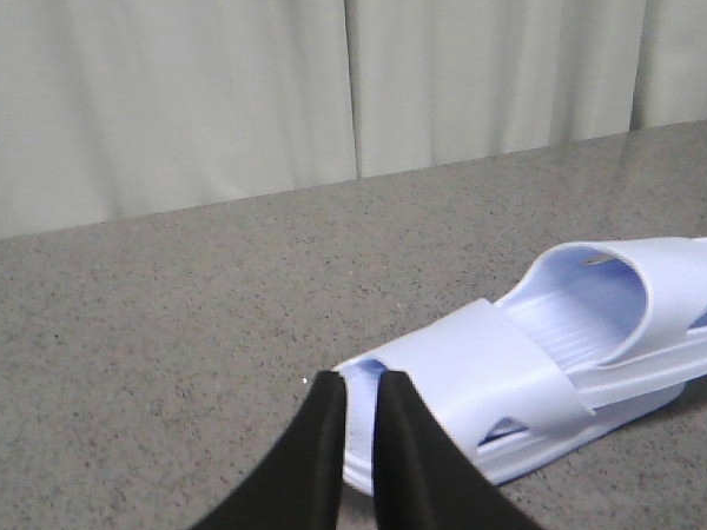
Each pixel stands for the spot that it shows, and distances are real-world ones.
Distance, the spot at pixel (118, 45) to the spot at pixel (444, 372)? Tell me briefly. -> Roughly 0.402 m.
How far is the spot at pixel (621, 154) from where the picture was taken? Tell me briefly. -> It's roughly 0.690 m from the lens.
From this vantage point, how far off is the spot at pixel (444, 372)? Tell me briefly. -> Maybe 0.293 m.
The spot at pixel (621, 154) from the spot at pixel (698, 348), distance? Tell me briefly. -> 0.451 m or so.
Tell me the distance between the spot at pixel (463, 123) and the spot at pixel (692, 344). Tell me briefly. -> It comes to 0.428 m.
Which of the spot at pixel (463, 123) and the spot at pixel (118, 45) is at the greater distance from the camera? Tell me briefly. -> The spot at pixel (463, 123) is further away.
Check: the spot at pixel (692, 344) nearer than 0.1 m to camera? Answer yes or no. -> no
